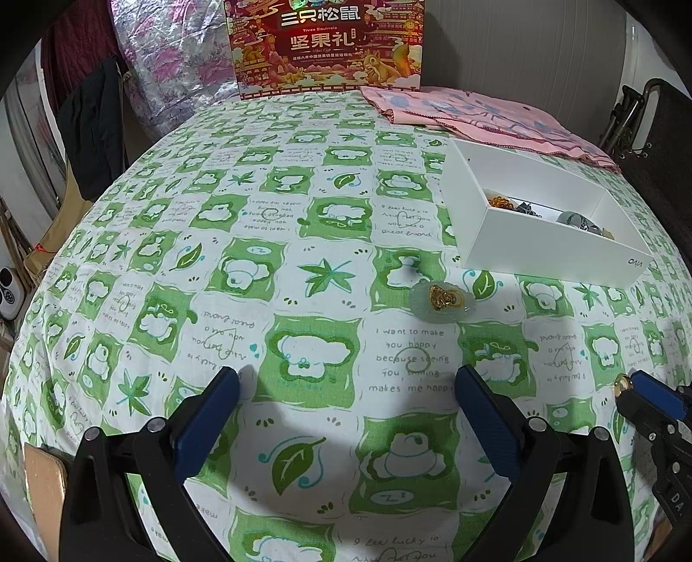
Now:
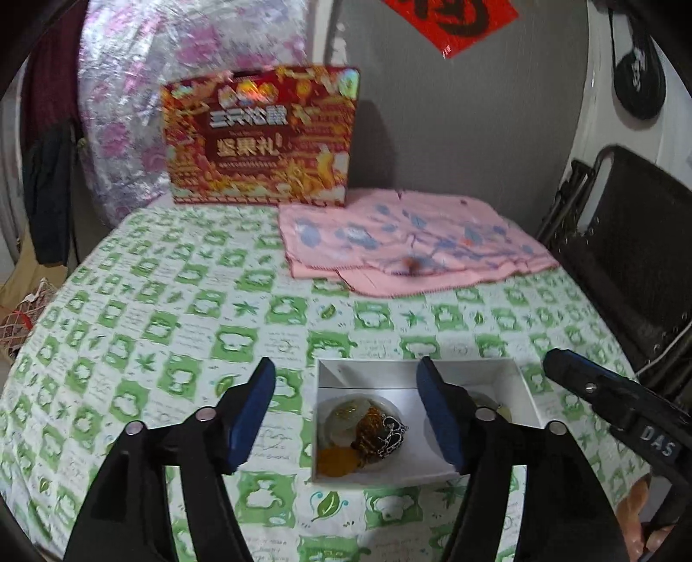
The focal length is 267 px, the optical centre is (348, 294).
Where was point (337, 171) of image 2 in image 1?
[412, 61]
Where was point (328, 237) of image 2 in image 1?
[415, 103]
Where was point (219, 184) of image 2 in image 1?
[292, 76]
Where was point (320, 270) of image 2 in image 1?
[418, 116]
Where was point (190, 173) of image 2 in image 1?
[260, 69]
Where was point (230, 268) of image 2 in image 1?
[326, 119]
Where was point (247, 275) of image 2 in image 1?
[347, 121]
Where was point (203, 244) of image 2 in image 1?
[289, 111]
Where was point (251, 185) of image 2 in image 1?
[326, 74]
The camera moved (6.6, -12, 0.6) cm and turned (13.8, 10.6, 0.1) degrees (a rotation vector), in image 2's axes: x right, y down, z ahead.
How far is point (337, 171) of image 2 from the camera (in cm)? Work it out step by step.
Same point in image 1: (412, 61)
Lens distortion: too large to triangulate
Estimated depth ≈ 45.6 cm
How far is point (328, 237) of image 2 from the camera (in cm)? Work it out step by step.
Same point in image 1: (415, 103)
Lens distortion: too large to triangulate
Estimated depth ≈ 38.7 cm
